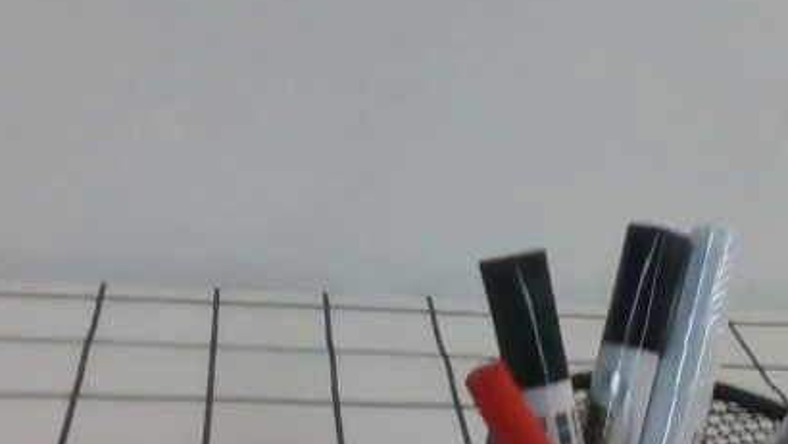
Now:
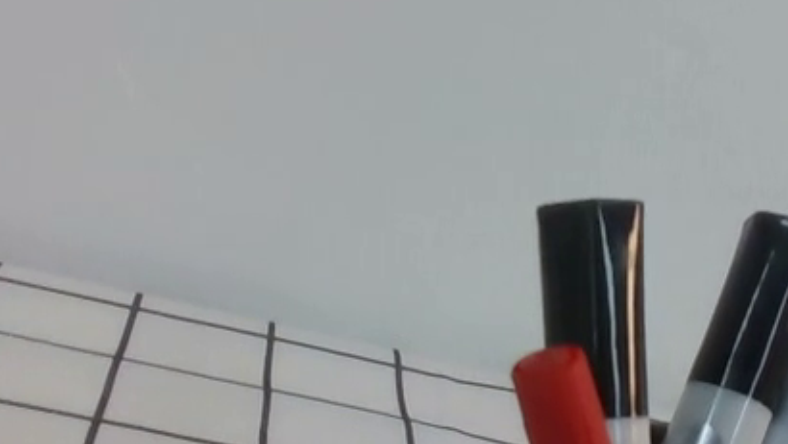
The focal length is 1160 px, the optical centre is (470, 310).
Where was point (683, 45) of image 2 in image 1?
[619, 11]
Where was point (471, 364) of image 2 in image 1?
hidden
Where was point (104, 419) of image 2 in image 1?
[215, 398]
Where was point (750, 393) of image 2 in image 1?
[640, 347]
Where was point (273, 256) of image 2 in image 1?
[317, 239]
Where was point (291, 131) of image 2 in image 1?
[313, 140]
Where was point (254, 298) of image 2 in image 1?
[308, 275]
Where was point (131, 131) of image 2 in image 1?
[188, 163]
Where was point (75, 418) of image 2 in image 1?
[194, 400]
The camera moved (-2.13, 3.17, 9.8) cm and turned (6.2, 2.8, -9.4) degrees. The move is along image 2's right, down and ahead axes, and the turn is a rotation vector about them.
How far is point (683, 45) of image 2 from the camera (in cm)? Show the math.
Same point in image 1: (619, 11)
Lens distortion: small
Without the rotation = (619, 11) rotated by (-6.2, -2.8, 9.4) degrees = (595, 165)
Shift in y = 165 - 45 = 120 px
Pixels from centre = 165 - 310 = -145 px
Depth = (focal length * move down - pixels from centre * move ahead) / shift = (1160 * 3.17 - (-145) * 9.8) / 120 = (3677.2 - (-1421)) / 120 = 5098.2 / 120 = 42.5 cm
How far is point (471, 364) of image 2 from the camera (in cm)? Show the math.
Same point in image 1: hidden, so can't triangulate
Depth ~ 46.4 cm
